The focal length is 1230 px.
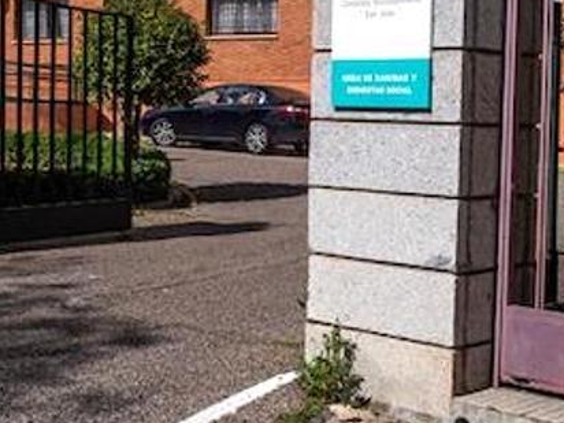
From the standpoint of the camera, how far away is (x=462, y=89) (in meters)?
5.21

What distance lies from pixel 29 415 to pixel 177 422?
68 cm

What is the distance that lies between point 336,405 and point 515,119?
1.52m

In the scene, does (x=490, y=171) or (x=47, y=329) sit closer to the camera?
(x=490, y=171)

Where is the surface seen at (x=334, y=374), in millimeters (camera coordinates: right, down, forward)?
(242, 742, 5679)

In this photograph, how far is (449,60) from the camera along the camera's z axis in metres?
5.25

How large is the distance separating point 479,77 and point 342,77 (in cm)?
68

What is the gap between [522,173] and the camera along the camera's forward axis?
5.51m

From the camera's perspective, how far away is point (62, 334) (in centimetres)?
724

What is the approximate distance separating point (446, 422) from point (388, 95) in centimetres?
144

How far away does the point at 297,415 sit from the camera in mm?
5548

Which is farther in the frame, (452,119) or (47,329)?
(47,329)

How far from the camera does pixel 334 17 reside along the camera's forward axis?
570cm

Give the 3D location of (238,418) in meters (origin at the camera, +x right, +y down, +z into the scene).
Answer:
(-0.19, 0.93, 5.59)

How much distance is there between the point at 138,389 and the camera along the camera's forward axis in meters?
6.05

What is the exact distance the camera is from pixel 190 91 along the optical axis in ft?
56.2

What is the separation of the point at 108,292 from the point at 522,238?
151 inches

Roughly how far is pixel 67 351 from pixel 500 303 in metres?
2.59

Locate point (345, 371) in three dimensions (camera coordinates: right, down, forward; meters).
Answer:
(0.29, 0.73, 5.68)

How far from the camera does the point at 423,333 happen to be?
5368mm
